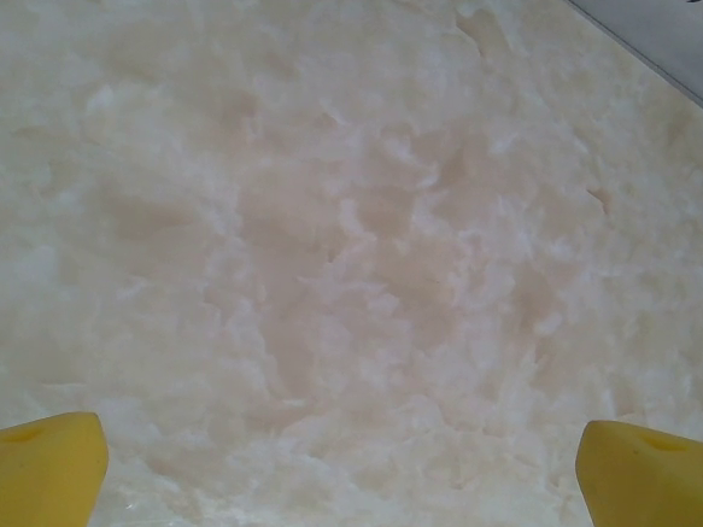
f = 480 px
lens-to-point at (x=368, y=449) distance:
12.4 in
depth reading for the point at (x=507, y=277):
13.5 in
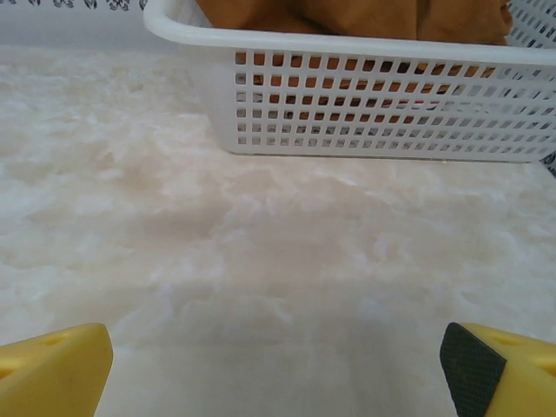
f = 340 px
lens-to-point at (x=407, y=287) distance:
7.9 in
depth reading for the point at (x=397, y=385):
6.4 in
